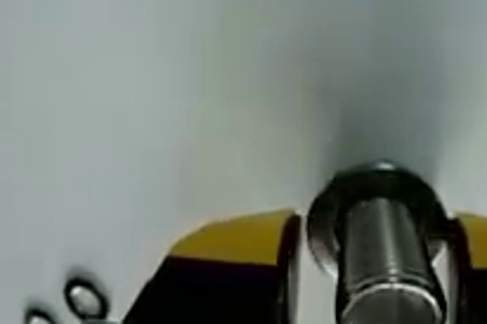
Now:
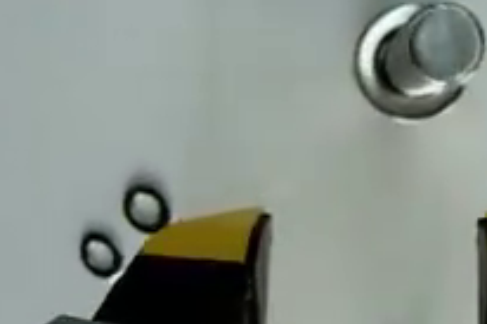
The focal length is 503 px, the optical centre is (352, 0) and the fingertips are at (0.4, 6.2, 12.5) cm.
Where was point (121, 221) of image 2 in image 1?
[62, 304]
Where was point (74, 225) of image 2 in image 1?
[19, 298]
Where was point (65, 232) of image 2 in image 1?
[12, 301]
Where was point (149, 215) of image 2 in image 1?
[88, 305]
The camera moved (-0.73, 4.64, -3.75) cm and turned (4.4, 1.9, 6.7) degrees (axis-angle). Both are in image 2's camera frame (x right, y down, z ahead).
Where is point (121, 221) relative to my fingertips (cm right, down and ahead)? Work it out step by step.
Match in image 1: (62, 304)
Lens distortion: too large to triangulate
Depth by eye: about 15.5 cm
Right of the camera: about -8.3 cm
Down from the camera: about 7.9 cm
From the fingertips = (right, down, depth) - fingertips = (-8.3, 7.9, 15.5) - (0.4, 6.2, 12.5) = (-8.7, 1.7, 3.0) cm
If I closed now, would that point be between the fingertips? no
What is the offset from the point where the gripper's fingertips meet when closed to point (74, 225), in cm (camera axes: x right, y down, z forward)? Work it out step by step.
Match in image 1: (19, 298)
Lens distortion: too large to triangulate
Depth by eye: about 15.4 cm
Right of the camera: about -10.4 cm
Down from the camera: about 8.4 cm
From the fingertips = (right, down, depth) - fingertips = (-10.4, 8.4, 15.4) - (0.4, 6.2, 12.5) = (-10.8, 2.2, 2.9) cm
If I closed now, would that point be between the fingertips? no
